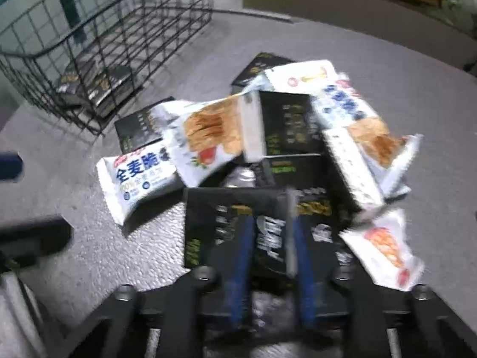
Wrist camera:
(1) In this image, is the large cracker packet located at <202, 134> narrower than 0.1m?
Solution: Yes.
(2) Estimate the true distance between the large cracker packet located at <202, 134> and the black snack bar located at <263, 61>. (in meters)
Solution: Best guess: 0.130m.
(3) Find the distance between the black snack bar located at <263, 61> and the camera. (in meters)
Solution: The depth is 0.255m.
(4) How much distance separates the camera from the large cracker packet located at <202, 134>? (in meters)
Solution: Somewhere near 0.161m.
